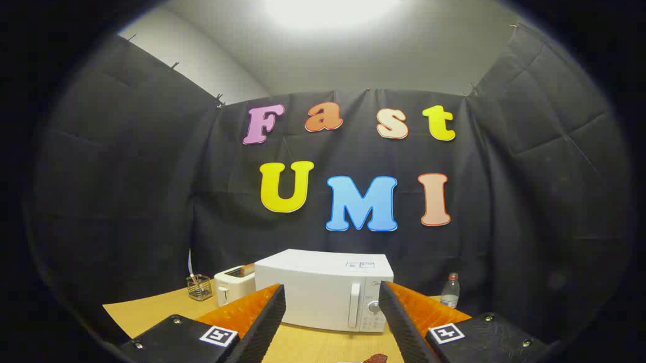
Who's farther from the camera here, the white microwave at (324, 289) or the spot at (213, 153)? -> spot at (213, 153)
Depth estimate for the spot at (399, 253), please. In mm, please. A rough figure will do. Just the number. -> 836
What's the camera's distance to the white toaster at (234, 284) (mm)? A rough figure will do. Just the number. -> 510
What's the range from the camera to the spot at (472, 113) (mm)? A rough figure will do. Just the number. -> 973
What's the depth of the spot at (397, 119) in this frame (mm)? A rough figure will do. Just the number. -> 1084
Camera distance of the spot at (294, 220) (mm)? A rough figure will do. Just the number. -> 992
